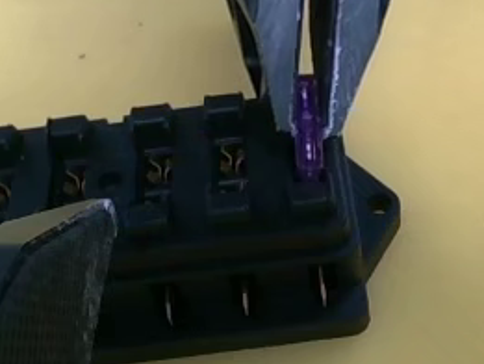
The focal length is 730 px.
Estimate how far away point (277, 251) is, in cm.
13.1
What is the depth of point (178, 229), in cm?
13.1
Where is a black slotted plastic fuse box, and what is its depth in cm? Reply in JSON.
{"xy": [238, 255], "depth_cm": 13.1}
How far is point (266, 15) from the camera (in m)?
0.12
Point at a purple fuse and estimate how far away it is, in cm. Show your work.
Pixel: (306, 125)
Endpoints: (304, 76), (310, 178)
Span in the image = √((310 - 304)² + (178 - 76)²) = 102 px
True span ≈ 1.8 cm
Depth = focal length × true span / span in the image = 730 × 1.8 / 102 = 12.9 cm
